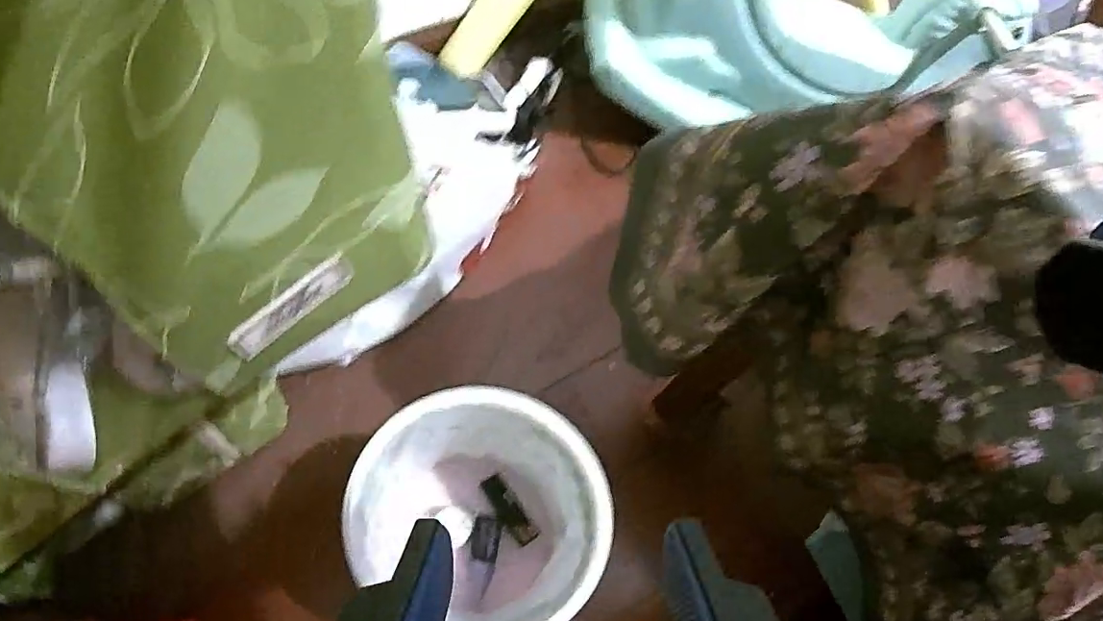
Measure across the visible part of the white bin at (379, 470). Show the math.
Real size ~ 18.8 cm
Opposite edges: (374, 434), (588, 601)
Apparent size = sqrt((588 - 374)**2 + (601 - 434)**2) = 271 px
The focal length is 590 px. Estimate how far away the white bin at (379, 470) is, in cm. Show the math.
Distance = focal length * real size / apparent size = 590 * 18.8 / 271 = 40.9 cm
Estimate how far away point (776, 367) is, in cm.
37.9
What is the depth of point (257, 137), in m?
0.15
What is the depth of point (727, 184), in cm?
29.5
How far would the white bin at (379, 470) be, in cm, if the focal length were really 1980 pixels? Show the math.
Distance = focal length * real size / apparent size = 1980 * 18.8 / 271 = 137.4 cm
